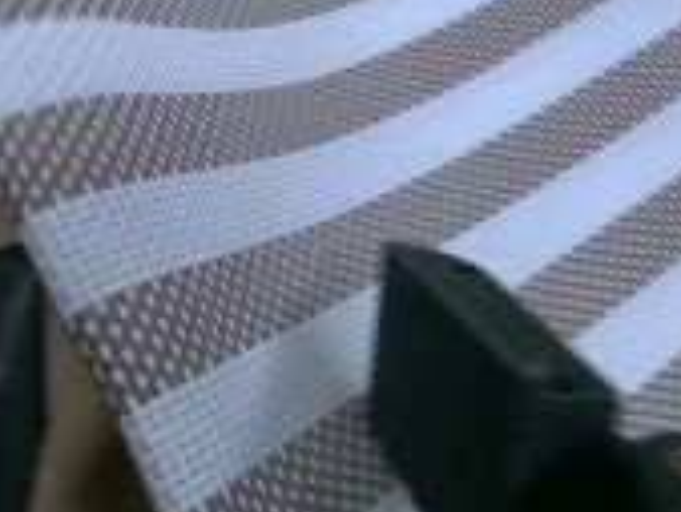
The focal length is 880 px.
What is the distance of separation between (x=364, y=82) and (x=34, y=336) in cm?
7.7

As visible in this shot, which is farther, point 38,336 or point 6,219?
point 6,219

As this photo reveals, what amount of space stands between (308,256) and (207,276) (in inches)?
0.76

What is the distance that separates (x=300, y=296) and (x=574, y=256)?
1.85 inches

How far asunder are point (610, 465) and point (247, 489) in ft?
0.113

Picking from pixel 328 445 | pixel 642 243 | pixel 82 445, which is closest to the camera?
pixel 328 445

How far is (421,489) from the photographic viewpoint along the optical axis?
0.091 metres

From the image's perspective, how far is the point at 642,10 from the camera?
0.556 ft

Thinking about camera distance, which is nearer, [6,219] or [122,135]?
[122,135]

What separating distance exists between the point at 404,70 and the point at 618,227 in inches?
1.57

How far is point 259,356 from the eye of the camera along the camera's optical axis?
3.86 inches

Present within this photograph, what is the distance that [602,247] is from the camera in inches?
5.49

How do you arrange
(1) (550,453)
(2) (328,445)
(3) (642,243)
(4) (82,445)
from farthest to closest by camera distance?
(3) (642,243), (4) (82,445), (2) (328,445), (1) (550,453)

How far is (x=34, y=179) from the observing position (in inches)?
3.54

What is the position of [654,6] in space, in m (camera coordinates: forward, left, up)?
(0.171, -0.054, 0.044)

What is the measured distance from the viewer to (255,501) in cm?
9.0

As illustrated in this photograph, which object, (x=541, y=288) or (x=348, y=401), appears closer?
(x=348, y=401)

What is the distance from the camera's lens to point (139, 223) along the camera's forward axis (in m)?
0.095

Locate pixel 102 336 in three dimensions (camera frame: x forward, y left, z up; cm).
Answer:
(8.7, 2.4, -0.8)

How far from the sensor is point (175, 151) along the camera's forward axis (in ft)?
0.344

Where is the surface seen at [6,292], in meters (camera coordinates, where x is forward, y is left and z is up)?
(0.081, 0.032, -0.004)

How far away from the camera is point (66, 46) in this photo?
10.0cm

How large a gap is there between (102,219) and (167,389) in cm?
2.0
